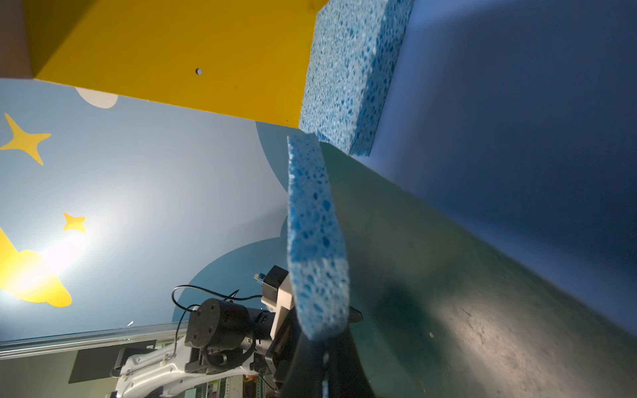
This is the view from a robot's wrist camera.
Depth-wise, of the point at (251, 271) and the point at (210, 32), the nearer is the point at (210, 32).
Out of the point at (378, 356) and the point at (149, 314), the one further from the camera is the point at (149, 314).
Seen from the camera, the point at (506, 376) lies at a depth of 18.9 centimeters.
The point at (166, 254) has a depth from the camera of 71.5 centimeters.
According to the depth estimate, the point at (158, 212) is 66.3 centimeters from the camera.
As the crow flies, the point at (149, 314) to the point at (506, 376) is 98.9 centimeters.
